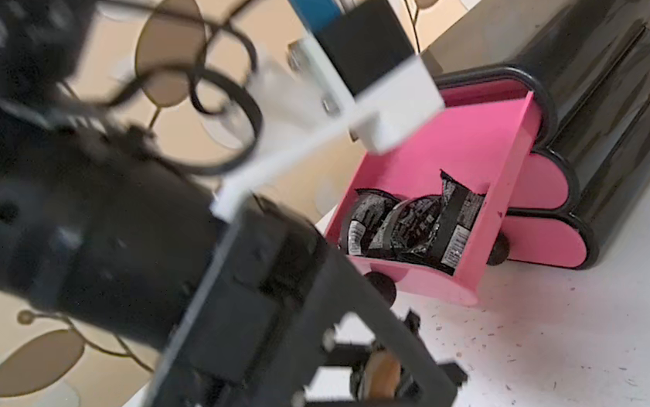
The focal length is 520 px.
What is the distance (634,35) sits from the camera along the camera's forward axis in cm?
43.0

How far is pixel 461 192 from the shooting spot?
352mm

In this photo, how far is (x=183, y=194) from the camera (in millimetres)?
196

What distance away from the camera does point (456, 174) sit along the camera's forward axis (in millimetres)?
394

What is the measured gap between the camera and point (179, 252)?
0.182 metres

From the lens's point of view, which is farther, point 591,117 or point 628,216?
point 628,216

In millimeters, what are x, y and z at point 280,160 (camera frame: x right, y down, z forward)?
(-13, -13, 197)

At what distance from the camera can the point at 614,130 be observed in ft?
1.367

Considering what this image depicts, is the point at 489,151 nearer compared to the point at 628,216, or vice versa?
the point at 489,151

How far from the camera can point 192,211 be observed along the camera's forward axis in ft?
0.629

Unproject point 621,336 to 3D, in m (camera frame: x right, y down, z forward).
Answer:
(0.221, 0.091, 0.342)

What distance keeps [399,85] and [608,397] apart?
0.838 ft

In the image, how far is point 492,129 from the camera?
0.387m

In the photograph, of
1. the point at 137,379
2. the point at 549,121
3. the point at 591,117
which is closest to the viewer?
the point at 549,121

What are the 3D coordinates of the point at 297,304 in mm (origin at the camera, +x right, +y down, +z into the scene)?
(-7, 32, 177)

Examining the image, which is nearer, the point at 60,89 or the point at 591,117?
the point at 60,89

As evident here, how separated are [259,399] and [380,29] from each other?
0.129m

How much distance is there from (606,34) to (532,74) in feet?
0.325

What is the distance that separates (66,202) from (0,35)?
0.042 meters

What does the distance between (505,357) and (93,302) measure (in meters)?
0.319

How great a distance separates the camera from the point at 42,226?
0.174 m

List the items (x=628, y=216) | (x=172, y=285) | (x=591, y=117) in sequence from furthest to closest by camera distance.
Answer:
1. (x=628, y=216)
2. (x=591, y=117)
3. (x=172, y=285)

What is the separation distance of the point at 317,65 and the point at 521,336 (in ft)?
0.984
